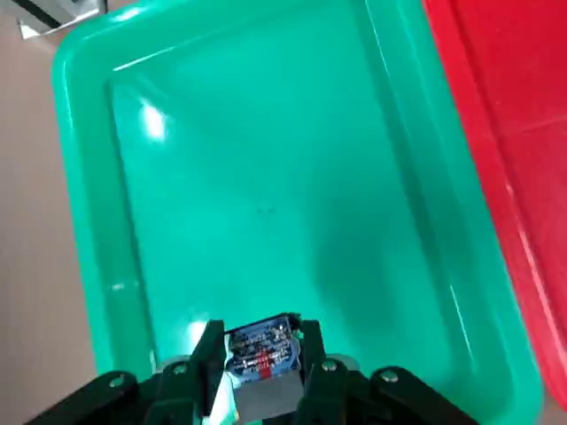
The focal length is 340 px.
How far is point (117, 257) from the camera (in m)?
0.251
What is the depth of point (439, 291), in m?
0.218
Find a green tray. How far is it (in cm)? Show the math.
Location: (267, 195)
Opposite edges: (72, 212), (488, 212)
Span in the image = 488 - 72 = 416 px
Actual span ≈ 27.3 cm
Distance from the camera = focal length × actual span / span in the image = 340 × 27.3 / 416 = 22.3 cm
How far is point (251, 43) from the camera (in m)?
0.258
